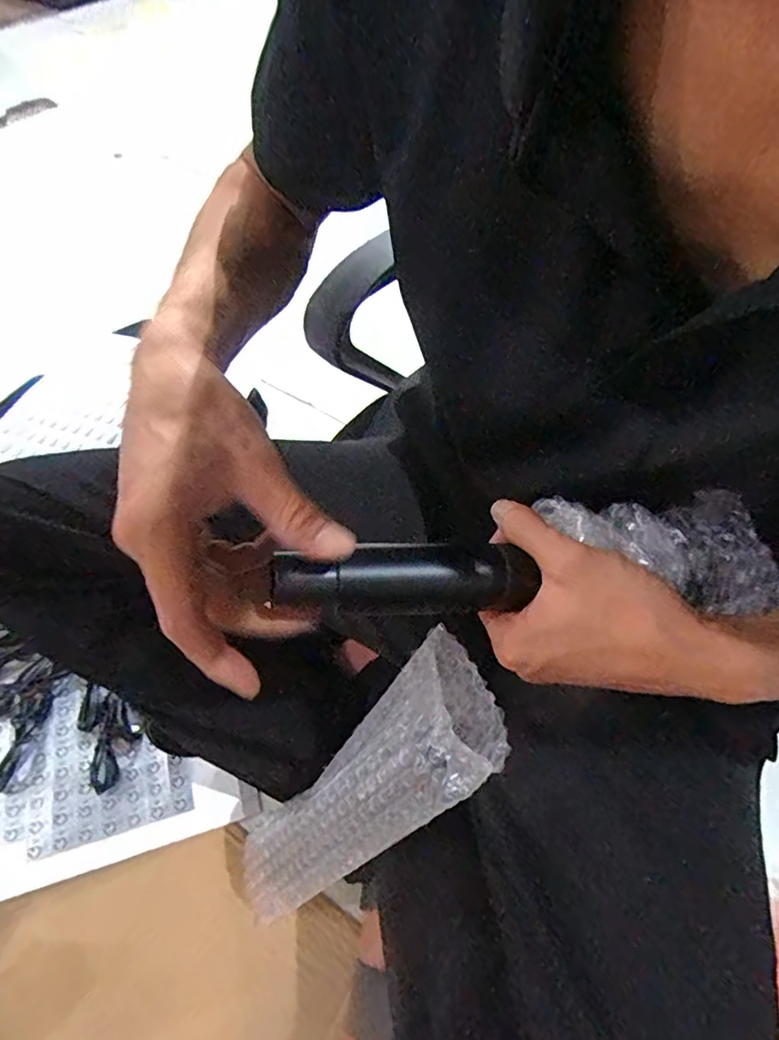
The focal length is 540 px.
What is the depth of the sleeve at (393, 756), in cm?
37.8
